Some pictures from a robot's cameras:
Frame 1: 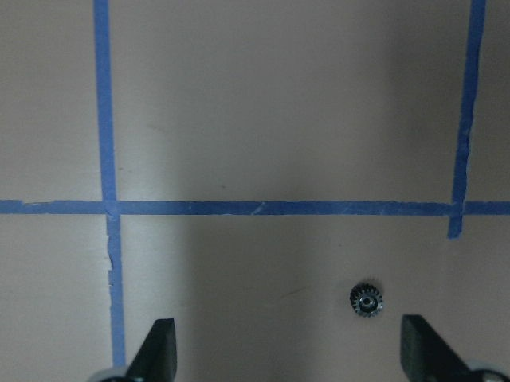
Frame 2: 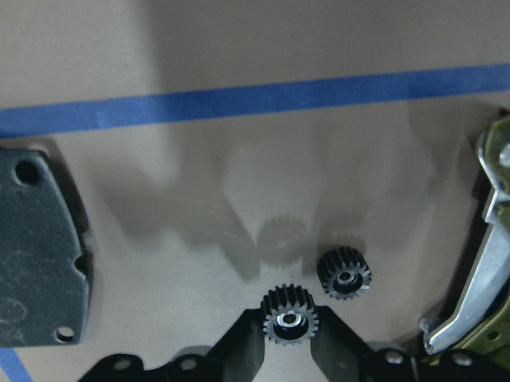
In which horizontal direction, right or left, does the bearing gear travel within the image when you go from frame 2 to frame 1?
right

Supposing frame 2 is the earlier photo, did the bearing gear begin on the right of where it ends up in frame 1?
no

